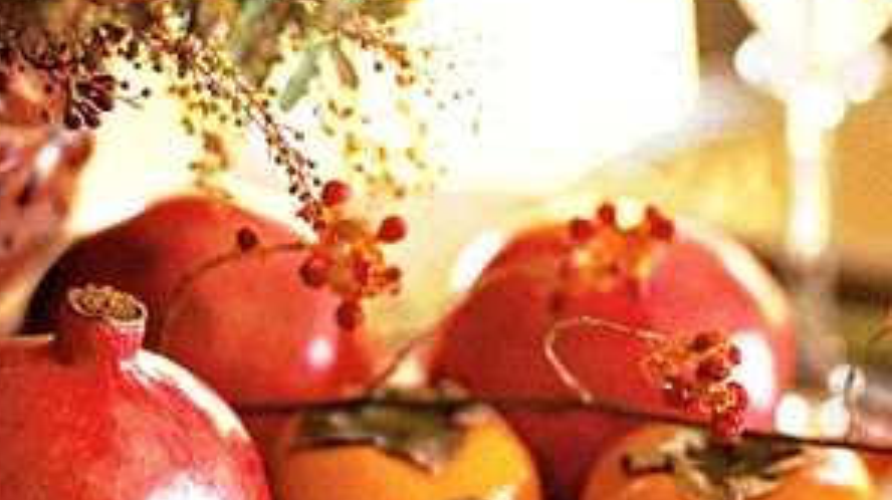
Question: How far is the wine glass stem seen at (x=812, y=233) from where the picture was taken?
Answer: About 108.4 cm

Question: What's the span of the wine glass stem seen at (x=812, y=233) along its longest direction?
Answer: About 9.3 cm

